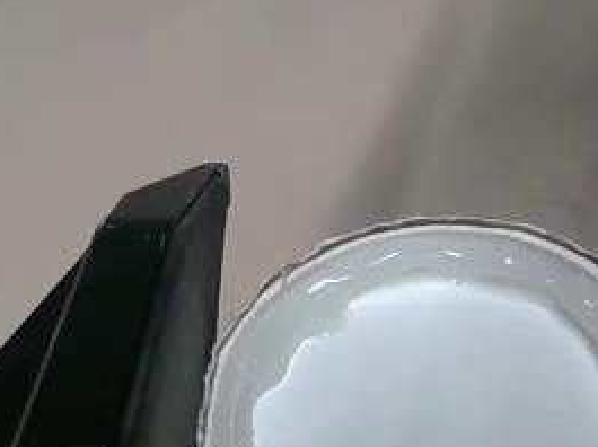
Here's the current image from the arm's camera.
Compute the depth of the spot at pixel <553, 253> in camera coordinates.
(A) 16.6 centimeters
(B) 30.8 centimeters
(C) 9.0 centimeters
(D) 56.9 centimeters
(C) 9.0 centimeters
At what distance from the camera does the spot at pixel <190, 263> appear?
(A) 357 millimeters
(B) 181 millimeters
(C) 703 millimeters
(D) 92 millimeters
(D) 92 millimeters
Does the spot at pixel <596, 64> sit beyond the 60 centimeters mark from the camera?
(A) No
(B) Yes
(A) No
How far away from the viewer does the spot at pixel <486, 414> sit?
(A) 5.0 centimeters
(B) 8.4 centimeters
(B) 8.4 centimeters
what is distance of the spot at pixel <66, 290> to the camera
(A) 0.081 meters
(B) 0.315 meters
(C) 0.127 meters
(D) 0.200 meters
(A) 0.081 meters
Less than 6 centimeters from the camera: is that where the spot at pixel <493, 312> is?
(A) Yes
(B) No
(B) No
